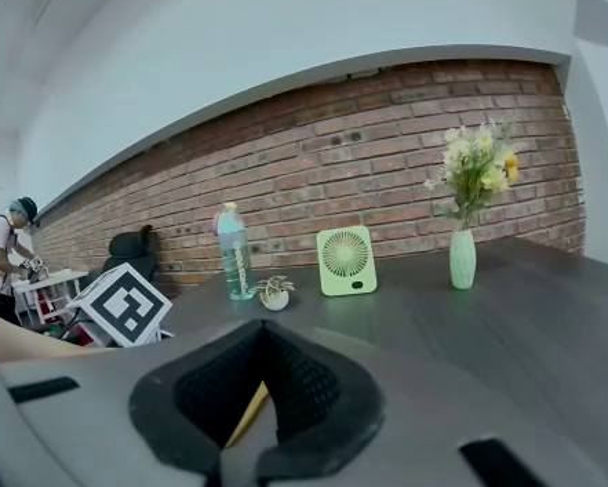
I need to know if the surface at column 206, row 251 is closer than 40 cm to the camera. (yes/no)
no
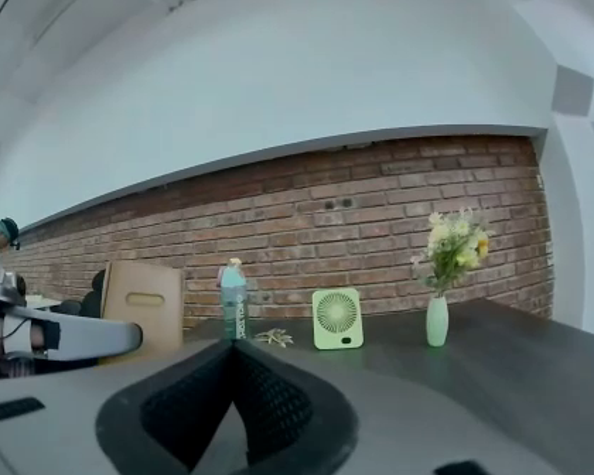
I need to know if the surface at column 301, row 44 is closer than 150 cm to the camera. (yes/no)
yes
